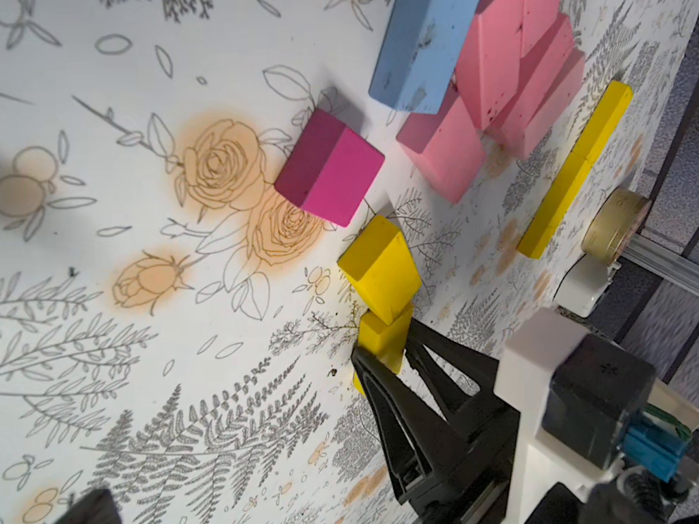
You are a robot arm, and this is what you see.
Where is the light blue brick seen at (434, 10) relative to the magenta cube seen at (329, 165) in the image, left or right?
right

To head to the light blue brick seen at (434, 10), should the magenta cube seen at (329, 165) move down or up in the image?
up

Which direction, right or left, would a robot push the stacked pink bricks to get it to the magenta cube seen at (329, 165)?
left

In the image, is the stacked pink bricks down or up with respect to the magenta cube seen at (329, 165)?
up

